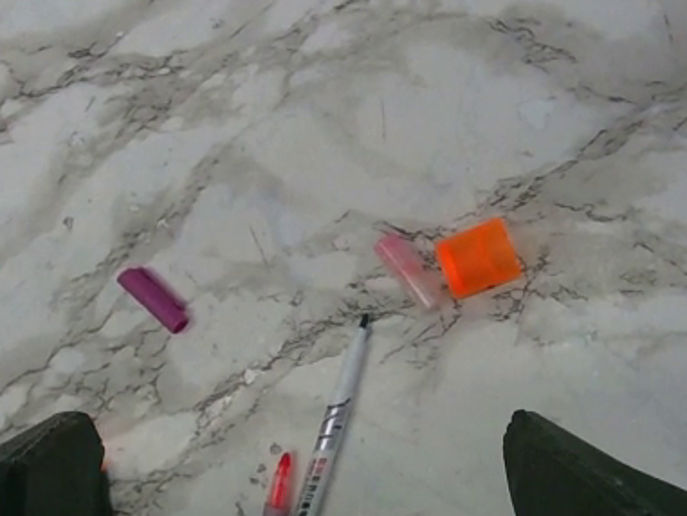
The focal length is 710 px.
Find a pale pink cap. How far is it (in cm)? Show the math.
Location: (397, 253)
Opposite edges: (382, 237), (439, 303)
Span in pixels = sqrt((439 - 382)**2 + (303 - 237)**2) = 87 px
Actual span ~ 3.9 cm
Depth = focal length * actual span / span in pixels = 710 * 3.9 / 87 = 31.8 cm
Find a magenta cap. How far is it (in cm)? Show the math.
Location: (145, 287)
Opposite edges: (126, 268), (184, 327)
Span in pixels = sqrt((184 - 126)**2 + (327 - 268)**2) = 83 px
Actual span ~ 4.3 cm
Depth = focal length * actual span / span in pixels = 710 * 4.3 / 83 = 36.8 cm
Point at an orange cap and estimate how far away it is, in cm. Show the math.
Location: (476, 257)
Opposite edges: (443, 273), (512, 245)
Span in pixels = sqrt((512 - 443)**2 + (273 - 245)**2) = 74 px
Actual span ~ 3.1 cm
Depth = focal length * actual span / span in pixels = 710 * 3.1 / 74 = 29.7 cm
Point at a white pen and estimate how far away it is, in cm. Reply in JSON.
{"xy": [316, 477], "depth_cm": 32.5}
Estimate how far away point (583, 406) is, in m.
0.300
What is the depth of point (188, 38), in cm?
36.2
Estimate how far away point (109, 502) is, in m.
0.364
